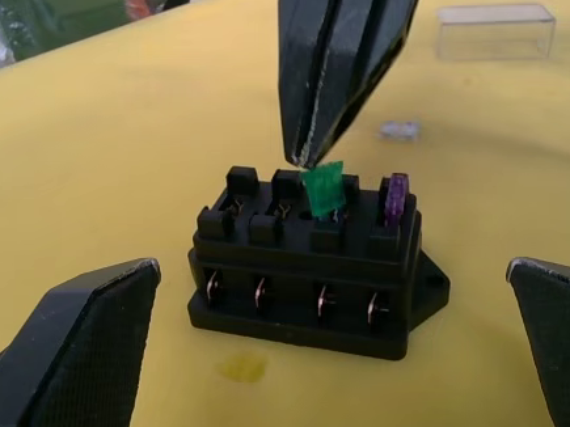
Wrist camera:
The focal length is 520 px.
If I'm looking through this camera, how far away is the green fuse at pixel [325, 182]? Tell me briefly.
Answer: The green fuse at pixel [325, 182] sits about 0.141 m away.
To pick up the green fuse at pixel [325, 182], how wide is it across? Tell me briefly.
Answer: About 0.010 m.
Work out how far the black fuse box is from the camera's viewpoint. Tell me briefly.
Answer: Around 0.138 m.
